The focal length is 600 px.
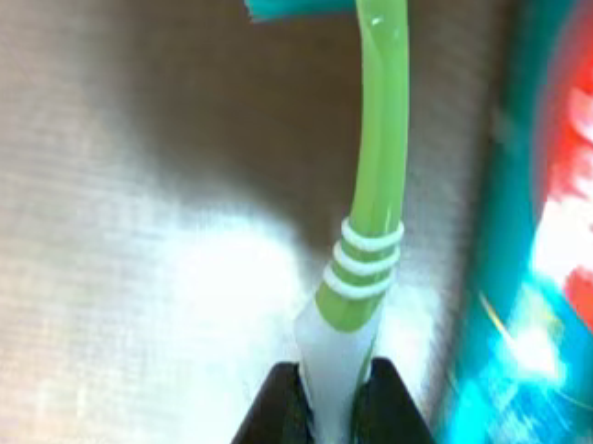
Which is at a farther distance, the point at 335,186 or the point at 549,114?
the point at 335,186

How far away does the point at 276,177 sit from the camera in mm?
109

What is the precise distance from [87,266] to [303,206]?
0.05 m

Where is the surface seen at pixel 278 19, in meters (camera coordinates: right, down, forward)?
(-0.003, -0.033, 0.094)

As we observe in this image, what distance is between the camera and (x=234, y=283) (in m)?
0.12

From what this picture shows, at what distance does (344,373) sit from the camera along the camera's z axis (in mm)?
91

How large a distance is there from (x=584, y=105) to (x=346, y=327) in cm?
4.7

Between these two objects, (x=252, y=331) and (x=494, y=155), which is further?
(x=252, y=331)

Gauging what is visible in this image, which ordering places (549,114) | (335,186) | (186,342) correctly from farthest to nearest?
(186,342) > (335,186) > (549,114)

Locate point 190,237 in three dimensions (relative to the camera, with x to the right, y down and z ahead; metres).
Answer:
(-0.020, 0.003, 0.116)

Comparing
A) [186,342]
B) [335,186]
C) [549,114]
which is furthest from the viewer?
[186,342]

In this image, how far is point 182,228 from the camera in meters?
0.12

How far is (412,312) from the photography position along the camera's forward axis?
123 millimetres

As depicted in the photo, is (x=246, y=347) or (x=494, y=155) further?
(x=246, y=347)

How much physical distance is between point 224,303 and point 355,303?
40mm

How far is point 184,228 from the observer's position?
115 millimetres

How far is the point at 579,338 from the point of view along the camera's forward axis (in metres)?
0.10

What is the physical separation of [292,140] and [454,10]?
3.5 cm

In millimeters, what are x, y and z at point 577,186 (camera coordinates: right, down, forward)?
(41, -5, 86)

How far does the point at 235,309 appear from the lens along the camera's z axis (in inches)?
4.91

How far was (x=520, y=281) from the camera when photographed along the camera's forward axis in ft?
0.32

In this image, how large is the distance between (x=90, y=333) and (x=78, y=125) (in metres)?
0.05
